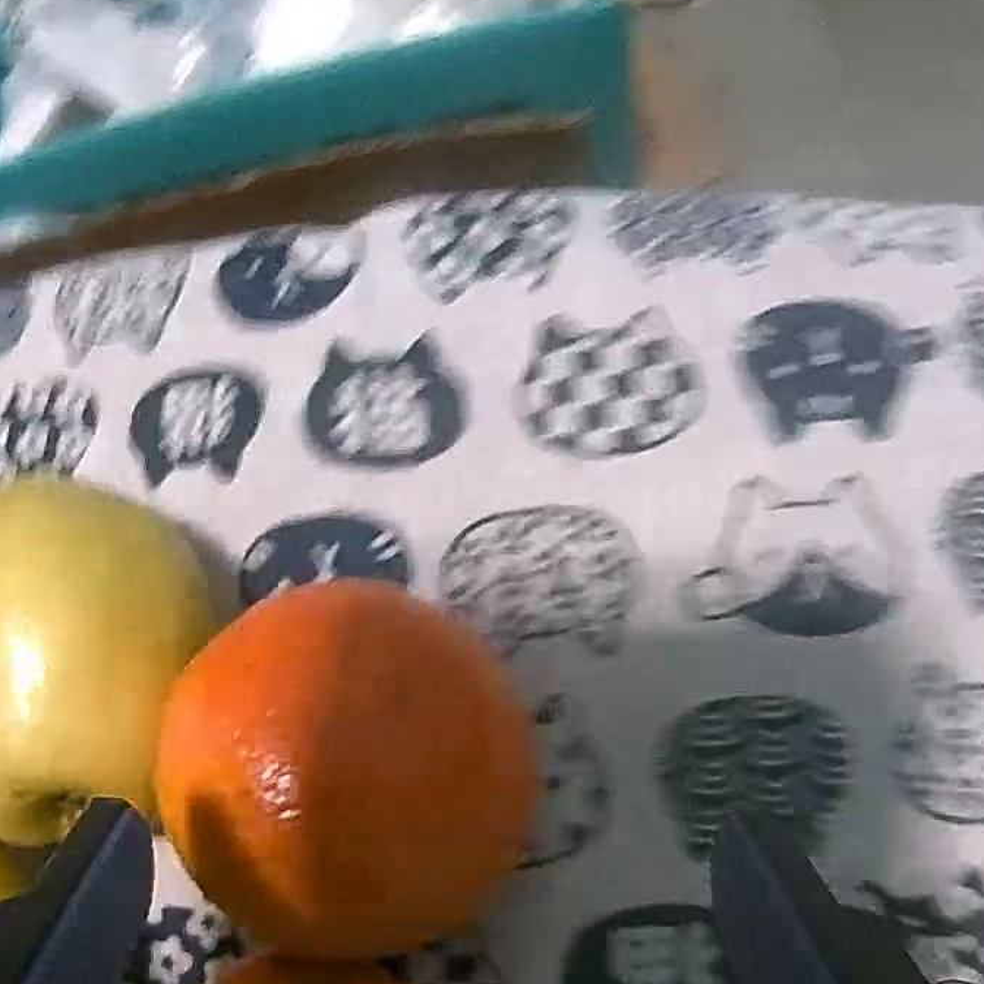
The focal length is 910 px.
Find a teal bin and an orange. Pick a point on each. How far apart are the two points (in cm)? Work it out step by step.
Teal bin: at (535, 65), depth ≈ 32.0 cm
Orange: at (347, 765), depth ≈ 13.7 cm
Gap across the image ≈ 24.4 cm
Depth gap = 32.0 - 13.7 = 18.3 cm
Total distance = sqrt(gap across the image^2 + depth gap^2) = sqrt(24.4^2 + 18.3^2) = 30.5 cm
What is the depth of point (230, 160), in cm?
34.7
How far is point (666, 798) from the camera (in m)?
0.175
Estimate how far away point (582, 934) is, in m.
0.167
